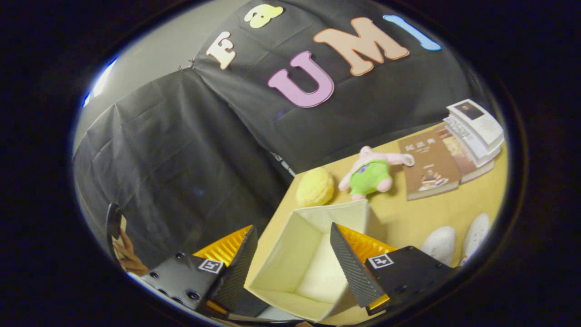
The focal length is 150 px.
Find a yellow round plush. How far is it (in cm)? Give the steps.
Pixel: (315, 189)
Edges: (297, 189), (334, 184)
Apparent size = sqrt((334 - 297)^2 + (189 - 184)^2) = 37 px
True size: about 14.0 cm
Distance = focal length * true size / apparent size = 150 * 14.0 / 37 = 56.8 cm
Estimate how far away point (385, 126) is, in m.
0.615
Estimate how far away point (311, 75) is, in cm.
60.3
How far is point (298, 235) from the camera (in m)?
0.326
